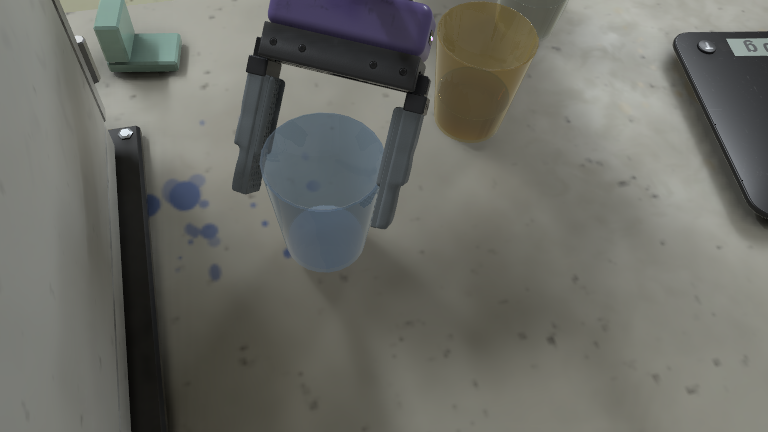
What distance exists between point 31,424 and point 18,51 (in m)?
0.18

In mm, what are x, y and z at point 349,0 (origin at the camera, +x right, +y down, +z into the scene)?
(-20, -123, 375)

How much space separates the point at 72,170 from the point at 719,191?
50.2 centimetres

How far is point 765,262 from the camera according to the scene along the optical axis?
0.52 meters

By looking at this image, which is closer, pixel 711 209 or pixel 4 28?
pixel 4 28

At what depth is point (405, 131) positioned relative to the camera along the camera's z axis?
39.1 cm

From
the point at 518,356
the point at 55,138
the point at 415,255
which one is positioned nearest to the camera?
the point at 55,138

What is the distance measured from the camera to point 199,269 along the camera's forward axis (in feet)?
1.60

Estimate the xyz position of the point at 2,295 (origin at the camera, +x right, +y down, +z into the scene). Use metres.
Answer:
(-0.144, 0.030, 0.247)

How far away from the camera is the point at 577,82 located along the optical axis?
62.3 cm

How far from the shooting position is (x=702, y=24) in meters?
0.68

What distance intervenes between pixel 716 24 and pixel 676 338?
377mm

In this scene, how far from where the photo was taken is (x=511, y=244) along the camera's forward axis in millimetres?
517

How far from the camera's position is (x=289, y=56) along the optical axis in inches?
15.14

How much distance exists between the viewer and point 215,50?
0.61 meters

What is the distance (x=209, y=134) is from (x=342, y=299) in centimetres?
19.2

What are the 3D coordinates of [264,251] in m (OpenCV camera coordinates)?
(-0.091, 0.027, 0.499)

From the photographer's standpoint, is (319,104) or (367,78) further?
(319,104)

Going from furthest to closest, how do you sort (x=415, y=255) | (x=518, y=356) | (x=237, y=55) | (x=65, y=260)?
1. (x=237, y=55)
2. (x=415, y=255)
3. (x=518, y=356)
4. (x=65, y=260)

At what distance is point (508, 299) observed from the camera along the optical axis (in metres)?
0.49

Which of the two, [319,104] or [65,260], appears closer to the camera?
[65,260]

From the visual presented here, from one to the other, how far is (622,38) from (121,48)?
47.9 cm

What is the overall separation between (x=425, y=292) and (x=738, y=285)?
246 millimetres
